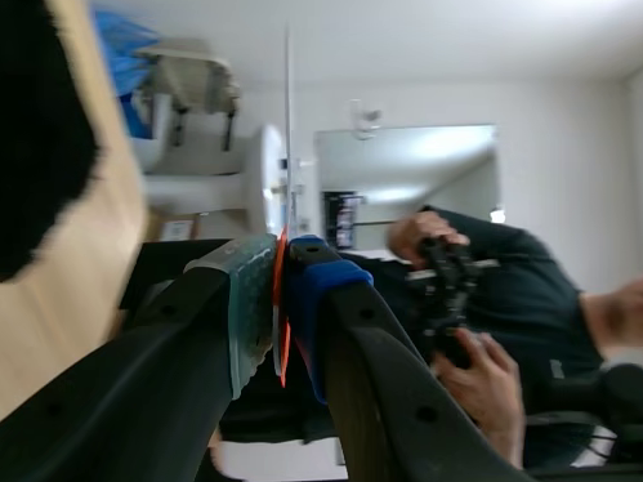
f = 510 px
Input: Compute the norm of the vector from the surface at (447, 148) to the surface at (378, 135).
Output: 0.4 meters
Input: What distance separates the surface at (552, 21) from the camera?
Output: 1.9 meters
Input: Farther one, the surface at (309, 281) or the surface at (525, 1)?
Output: the surface at (525, 1)
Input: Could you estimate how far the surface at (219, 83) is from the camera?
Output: 2.0 meters
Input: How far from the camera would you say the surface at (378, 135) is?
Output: 2.5 meters
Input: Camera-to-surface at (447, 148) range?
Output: 2.7 meters
